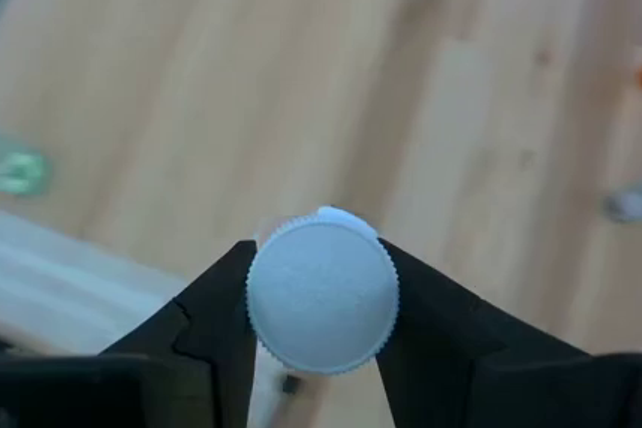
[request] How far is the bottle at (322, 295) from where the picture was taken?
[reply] Its depth is about 80 millimeters.
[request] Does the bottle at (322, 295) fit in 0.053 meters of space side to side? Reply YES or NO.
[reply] YES.
